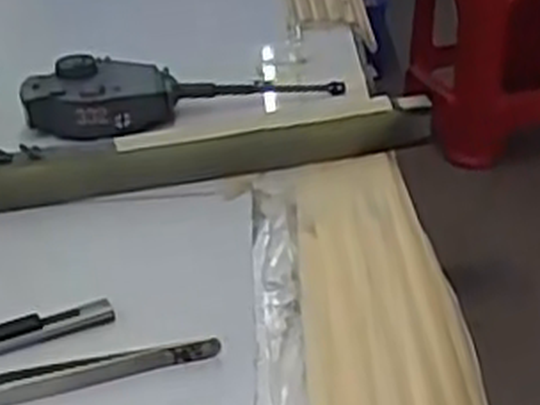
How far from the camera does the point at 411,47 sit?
2424mm

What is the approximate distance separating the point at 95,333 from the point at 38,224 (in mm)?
110

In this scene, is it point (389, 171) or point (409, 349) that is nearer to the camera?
point (409, 349)

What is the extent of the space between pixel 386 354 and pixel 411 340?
0.02 metres

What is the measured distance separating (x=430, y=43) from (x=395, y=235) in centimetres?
204.1

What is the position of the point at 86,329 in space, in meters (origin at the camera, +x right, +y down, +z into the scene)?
(-0.076, 0.053, 0.422)

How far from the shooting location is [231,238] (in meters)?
0.50

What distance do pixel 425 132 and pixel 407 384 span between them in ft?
0.68

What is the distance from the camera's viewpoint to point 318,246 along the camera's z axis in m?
0.46

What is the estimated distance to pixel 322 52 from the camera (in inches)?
27.39

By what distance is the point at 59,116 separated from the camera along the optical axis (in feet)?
1.94

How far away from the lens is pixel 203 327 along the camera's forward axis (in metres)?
0.44

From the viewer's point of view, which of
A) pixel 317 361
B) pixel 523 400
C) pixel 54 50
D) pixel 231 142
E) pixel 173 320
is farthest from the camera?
pixel 523 400

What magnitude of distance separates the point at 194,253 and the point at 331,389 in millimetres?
145

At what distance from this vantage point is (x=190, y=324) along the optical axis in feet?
1.46

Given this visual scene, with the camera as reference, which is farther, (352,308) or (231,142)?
(231,142)

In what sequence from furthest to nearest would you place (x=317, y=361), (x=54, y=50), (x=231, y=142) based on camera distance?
(x=54, y=50)
(x=231, y=142)
(x=317, y=361)

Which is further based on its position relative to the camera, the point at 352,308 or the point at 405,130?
the point at 405,130

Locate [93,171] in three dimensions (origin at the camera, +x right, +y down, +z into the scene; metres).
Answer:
(-0.090, -0.016, 0.524)

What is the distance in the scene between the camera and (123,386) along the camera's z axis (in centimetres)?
39.5

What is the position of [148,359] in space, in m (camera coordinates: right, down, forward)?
(-0.047, 0.061, 0.395)

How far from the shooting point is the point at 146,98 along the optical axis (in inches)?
23.22

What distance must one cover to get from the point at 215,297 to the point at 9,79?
82.7 cm
